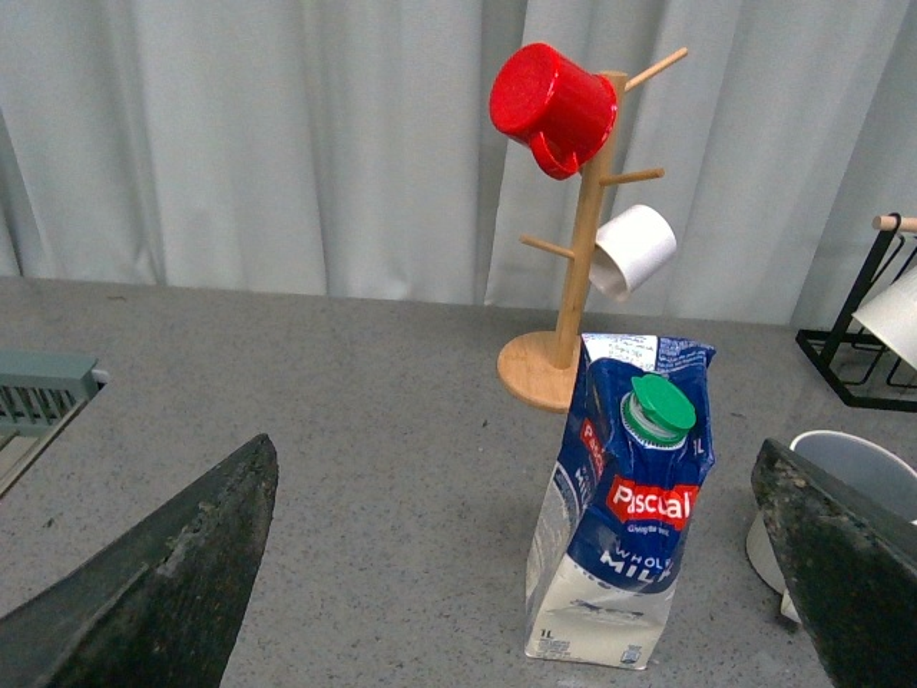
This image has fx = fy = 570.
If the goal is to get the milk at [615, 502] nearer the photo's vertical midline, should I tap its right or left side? Right.
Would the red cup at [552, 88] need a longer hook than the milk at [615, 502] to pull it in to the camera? Yes.
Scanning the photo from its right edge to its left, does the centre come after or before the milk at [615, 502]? After.
